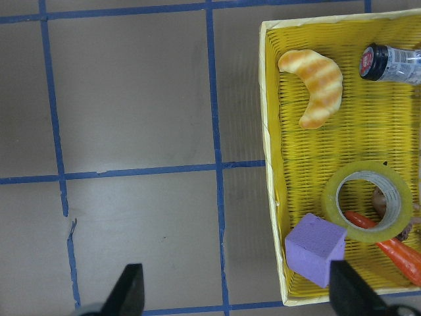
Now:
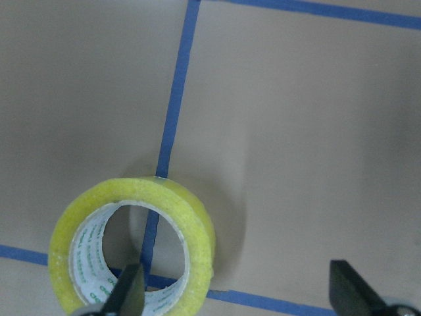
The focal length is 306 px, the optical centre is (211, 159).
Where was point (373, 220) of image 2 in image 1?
[169, 118]
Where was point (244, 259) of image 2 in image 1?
[111, 154]
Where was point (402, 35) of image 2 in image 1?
[160, 16]
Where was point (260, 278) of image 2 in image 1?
[121, 161]
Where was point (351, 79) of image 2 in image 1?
[139, 47]
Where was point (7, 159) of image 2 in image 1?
out of view
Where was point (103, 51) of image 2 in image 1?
[3, 61]
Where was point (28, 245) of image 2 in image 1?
out of view
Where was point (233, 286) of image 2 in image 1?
[109, 169]
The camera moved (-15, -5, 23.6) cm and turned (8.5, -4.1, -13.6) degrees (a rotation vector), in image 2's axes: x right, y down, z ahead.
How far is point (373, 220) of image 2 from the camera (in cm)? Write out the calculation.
Same point in image 1: (169, 118)
Lens distortion: small
With the camera's turn undone = (169, 118) rotated by (-8.5, 4.1, 13.6) degrees = (197, 157)
Parallax in x = 197 - 373 = -176 px
Pixels from centre = 197 - 211 = -14 px
Depth = (focal length · move right - pixels from centre · move ahead) / parallax = (306 · (-15) - (-14) · 23.6) / (-176) = (-4590 - (-330.4)) / (-176) = -4259.6 / (-176) = 24.2 cm
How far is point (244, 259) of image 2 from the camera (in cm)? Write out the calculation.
Same point in image 1: (111, 154)
Lens distortion: small
With the camera's turn undone = (111, 154) rotated by (-8.5, 4.1, 13.6) degrees = (133, 178)
Parallax in x = 133 - 244 = -111 px
Pixels from centre = 133 - 211 = -78 px
Depth = (focal length · move right - pixels from centre · move ahead) / parallax = (306 · (-15) - (-78) · 23.6) / (-111) = (-4590 - (-1840.8)) / (-111) = -2749.2 / (-111) = 24.8 cm
